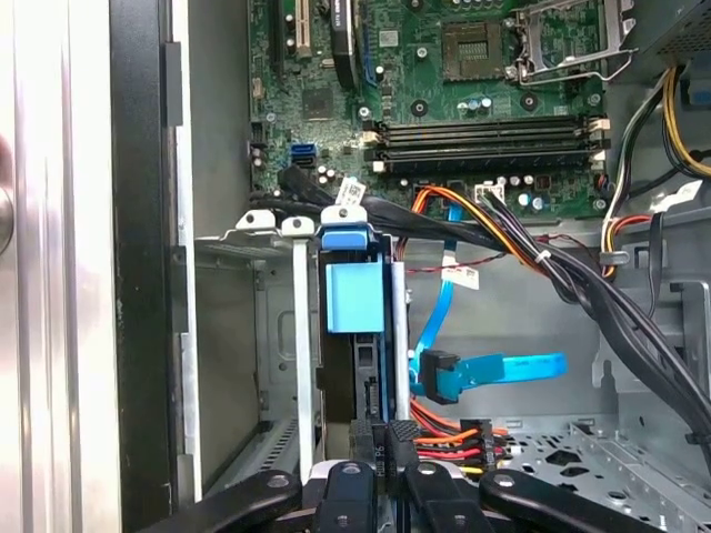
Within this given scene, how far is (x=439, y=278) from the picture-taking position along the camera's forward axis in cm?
31.9

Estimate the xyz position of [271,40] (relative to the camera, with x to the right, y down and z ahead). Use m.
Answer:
(-0.057, -0.162, 0.307)

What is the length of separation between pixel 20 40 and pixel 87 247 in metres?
0.17

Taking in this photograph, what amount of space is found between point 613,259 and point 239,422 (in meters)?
0.25

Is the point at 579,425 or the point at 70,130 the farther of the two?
the point at 70,130

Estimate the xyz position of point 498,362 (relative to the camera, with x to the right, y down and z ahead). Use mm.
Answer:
(66, 42, 201)

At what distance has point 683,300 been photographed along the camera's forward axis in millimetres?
292

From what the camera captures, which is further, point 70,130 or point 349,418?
point 70,130

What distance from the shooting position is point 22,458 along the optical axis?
34.3 cm

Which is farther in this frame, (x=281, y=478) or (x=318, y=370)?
(x=318, y=370)

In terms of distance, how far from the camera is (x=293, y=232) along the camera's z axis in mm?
167

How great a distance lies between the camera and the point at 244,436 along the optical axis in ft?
0.90

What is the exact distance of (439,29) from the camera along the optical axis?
1.007 ft

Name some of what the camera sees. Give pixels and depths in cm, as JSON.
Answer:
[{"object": "black plug", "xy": [482, 429], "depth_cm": 17.7}]

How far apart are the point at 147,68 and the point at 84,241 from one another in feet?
0.77

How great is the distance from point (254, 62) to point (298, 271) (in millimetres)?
213

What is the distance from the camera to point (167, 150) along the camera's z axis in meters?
0.16

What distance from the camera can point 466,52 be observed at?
0.998ft
